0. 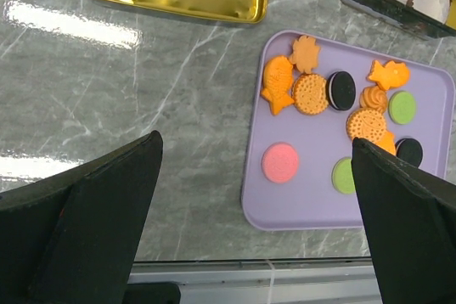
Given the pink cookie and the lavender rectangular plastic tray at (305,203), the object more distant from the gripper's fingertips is the lavender rectangular plastic tray.
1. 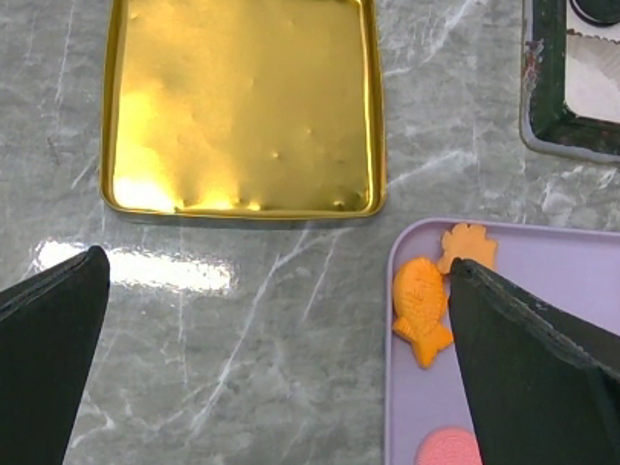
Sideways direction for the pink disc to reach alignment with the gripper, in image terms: left.
